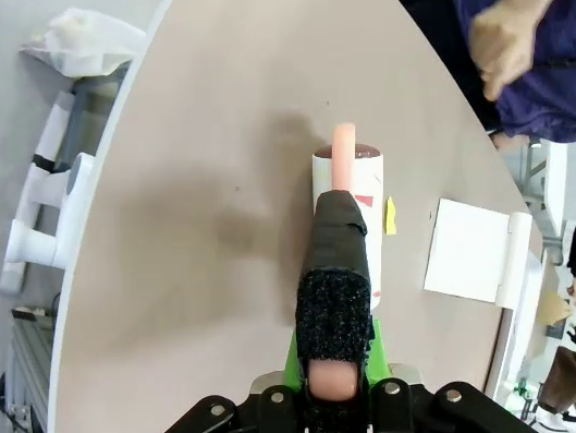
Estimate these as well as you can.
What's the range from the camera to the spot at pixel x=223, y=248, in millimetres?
About 213mm.
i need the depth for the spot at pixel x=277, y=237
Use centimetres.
About 24.1cm from the camera.
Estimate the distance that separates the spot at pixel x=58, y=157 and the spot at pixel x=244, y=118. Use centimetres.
They're about 78.0cm apart.
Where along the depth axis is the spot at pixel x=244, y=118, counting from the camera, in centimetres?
Its depth is about 21.7cm.
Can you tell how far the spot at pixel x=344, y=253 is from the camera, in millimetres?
It's 105mm away.
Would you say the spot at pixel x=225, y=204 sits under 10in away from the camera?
yes
